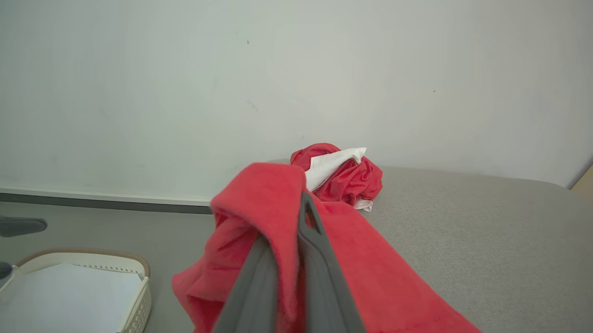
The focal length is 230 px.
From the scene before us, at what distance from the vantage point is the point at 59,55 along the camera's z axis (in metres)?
0.55

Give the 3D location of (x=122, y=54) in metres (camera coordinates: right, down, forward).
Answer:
(-0.445, -0.335, 0.560)

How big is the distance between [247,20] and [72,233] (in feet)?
2.85

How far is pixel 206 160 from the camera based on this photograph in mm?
729

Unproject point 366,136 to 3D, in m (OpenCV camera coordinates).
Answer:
(0.224, -0.151, 0.708)

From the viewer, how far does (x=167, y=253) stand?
0.72m

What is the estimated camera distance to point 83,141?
674mm

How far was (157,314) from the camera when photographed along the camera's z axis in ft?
1.85

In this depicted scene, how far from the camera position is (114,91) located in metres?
0.60

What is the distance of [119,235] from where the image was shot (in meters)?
0.75

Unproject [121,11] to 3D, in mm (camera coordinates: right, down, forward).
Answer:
(-417, -415, 511)

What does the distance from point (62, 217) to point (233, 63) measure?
2.698 ft

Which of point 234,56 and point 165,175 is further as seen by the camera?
point 165,175

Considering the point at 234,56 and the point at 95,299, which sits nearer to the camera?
the point at 95,299

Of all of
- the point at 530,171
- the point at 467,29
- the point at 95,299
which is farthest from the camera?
the point at 530,171

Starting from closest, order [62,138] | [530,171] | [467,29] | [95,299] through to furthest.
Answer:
[95,299] → [467,29] → [62,138] → [530,171]

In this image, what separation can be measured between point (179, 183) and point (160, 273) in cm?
29.1

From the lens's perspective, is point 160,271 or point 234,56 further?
point 160,271

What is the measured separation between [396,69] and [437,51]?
0.11 m

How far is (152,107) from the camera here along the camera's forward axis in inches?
24.89

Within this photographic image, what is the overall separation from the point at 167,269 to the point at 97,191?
15.84 inches

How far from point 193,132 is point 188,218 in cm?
35.8

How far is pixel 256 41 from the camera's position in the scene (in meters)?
0.56
